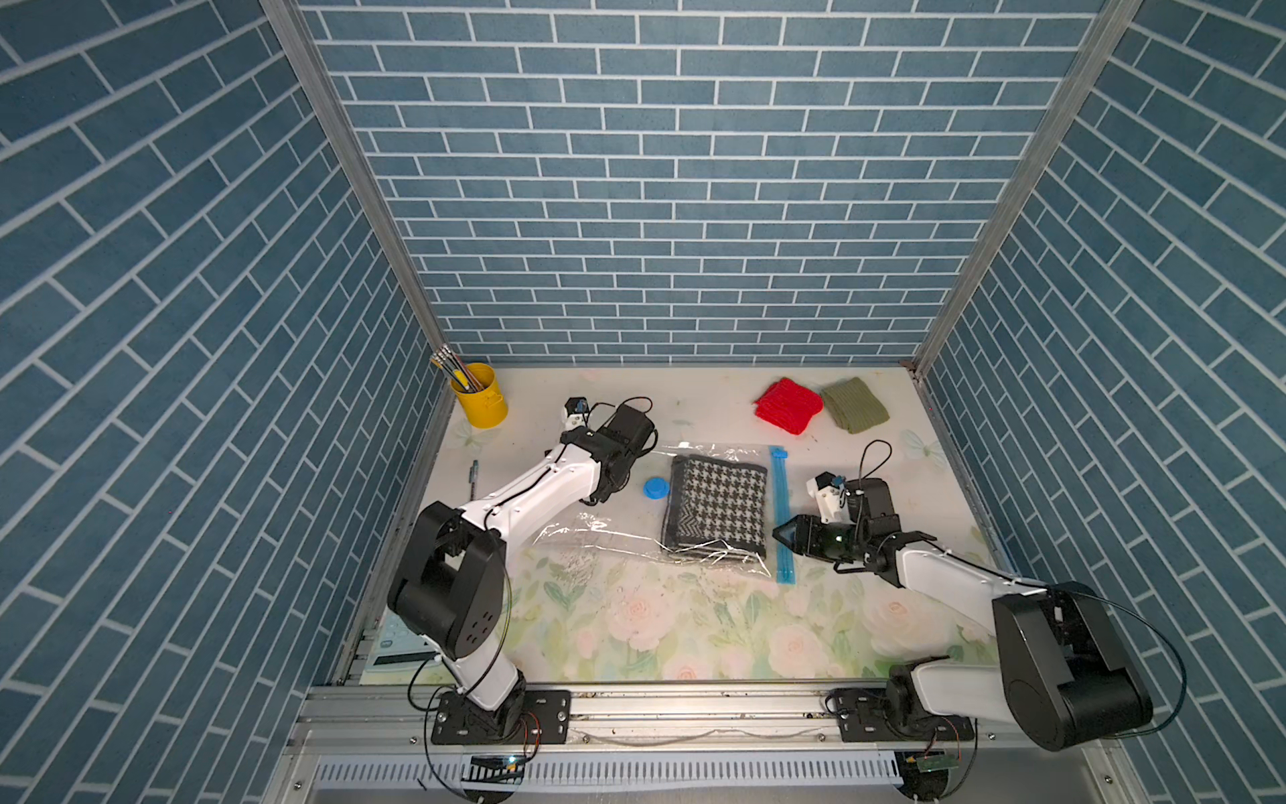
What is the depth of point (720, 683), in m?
0.798
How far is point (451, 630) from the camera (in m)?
0.459
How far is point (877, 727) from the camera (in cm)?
73.8
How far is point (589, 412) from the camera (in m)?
0.798
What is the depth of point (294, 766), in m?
0.716
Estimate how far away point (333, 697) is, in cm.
78.0
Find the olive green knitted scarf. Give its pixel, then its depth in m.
(851, 403), 1.101 m
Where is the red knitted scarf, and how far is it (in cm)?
(789, 405), 110.1 cm
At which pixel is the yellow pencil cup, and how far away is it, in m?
(486, 409), 1.070 m
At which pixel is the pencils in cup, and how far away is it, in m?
(447, 358), 1.018 m
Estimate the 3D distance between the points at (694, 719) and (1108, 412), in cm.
78.2
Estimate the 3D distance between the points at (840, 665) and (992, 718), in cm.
30.5
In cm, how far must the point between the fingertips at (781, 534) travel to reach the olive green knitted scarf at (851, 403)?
37.2
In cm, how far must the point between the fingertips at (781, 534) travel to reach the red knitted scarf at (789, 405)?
31.4
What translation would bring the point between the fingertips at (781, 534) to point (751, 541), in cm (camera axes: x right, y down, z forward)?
-5.9, 0.7, -1.4
